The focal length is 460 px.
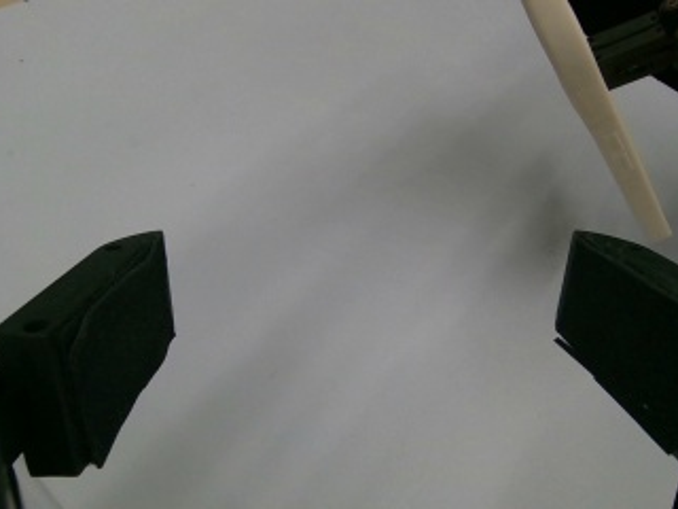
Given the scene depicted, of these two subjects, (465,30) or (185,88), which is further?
(465,30)

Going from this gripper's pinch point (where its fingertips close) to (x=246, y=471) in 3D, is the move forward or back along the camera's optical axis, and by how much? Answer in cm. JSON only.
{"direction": "forward", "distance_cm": 8.8}

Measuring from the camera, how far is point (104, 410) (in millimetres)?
71

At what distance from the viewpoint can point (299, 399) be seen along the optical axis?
0.223 m

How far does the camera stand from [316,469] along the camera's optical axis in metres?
0.210

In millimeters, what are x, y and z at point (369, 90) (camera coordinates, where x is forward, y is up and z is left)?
(346, 124, -23)

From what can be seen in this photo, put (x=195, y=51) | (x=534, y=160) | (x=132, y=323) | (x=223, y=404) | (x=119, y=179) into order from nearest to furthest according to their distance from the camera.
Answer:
1. (x=132, y=323)
2. (x=223, y=404)
3. (x=119, y=179)
4. (x=195, y=51)
5. (x=534, y=160)

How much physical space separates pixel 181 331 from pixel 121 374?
0.156 metres

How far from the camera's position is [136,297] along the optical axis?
0.264 feet

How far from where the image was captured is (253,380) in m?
0.222

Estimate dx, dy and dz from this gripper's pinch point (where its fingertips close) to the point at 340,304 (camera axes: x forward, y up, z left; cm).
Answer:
(14.0, -2.0, 0.8)

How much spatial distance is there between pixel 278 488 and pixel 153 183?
6.91 inches

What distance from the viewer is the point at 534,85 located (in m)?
0.402

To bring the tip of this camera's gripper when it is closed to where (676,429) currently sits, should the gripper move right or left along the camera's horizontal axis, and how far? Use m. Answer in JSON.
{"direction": "right", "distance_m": 0.043}

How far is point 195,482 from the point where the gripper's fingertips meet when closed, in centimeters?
14.1

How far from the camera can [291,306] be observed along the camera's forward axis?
24.6cm

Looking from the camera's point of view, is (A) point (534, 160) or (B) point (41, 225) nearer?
(B) point (41, 225)

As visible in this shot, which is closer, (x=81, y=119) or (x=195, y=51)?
(x=81, y=119)

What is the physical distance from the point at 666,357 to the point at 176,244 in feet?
0.737

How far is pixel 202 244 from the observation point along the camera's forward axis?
0.251 metres

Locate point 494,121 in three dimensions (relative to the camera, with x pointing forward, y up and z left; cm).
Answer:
(36.3, 10.5, -12.3)

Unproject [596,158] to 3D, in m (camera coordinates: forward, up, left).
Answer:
(0.372, 0.078, -0.208)

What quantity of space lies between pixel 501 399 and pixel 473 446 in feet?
0.103

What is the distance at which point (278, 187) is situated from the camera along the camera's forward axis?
0.282 m

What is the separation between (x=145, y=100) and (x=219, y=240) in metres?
0.112

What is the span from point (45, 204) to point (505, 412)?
0.268m

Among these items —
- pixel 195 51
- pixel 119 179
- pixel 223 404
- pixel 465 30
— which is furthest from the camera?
pixel 465 30
